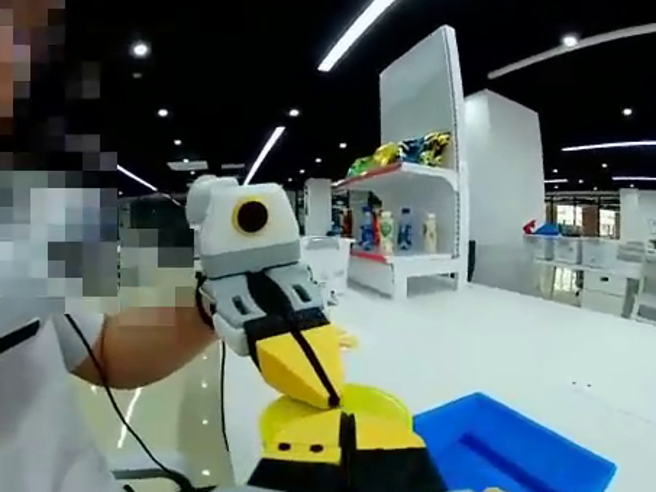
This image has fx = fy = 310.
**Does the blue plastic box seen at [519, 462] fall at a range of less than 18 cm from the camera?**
no

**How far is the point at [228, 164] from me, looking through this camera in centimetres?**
578.6 cm

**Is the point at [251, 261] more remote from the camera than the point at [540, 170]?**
no

